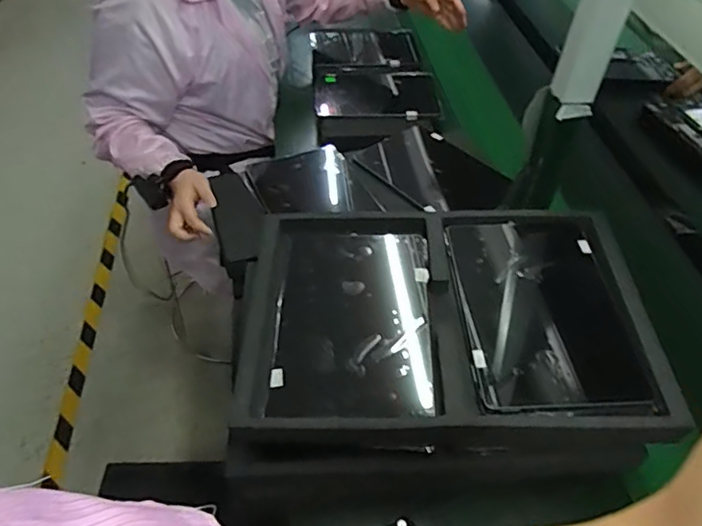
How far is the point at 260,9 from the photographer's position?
1.123m

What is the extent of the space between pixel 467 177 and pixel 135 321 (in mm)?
1135

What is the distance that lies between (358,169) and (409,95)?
0.417 meters

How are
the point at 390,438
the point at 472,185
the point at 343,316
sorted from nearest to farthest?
the point at 390,438 → the point at 343,316 → the point at 472,185

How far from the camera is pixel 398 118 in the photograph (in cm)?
114.2

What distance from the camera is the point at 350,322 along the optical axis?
62.9cm

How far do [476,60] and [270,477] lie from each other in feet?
5.198

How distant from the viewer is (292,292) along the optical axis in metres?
0.660

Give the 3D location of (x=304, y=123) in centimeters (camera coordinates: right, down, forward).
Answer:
(-9.8, -29.4, 118.1)

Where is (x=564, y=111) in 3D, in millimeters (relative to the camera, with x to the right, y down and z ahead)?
(267, -190, 699)

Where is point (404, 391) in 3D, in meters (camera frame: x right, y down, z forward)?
(0.054, 0.130, 0.567)

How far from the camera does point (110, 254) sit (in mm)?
1909

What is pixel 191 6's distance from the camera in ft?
3.155

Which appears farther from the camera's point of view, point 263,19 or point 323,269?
point 263,19

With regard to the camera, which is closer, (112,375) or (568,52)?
(568,52)

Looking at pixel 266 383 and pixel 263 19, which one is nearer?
pixel 266 383

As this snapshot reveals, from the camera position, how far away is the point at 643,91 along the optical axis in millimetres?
1415

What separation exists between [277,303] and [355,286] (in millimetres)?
93

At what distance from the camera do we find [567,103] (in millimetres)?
694

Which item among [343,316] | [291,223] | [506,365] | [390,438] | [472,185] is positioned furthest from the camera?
[472,185]

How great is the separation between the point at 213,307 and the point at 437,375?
123.8cm

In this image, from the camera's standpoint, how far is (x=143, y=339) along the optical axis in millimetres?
1779

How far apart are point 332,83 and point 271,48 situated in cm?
16.1
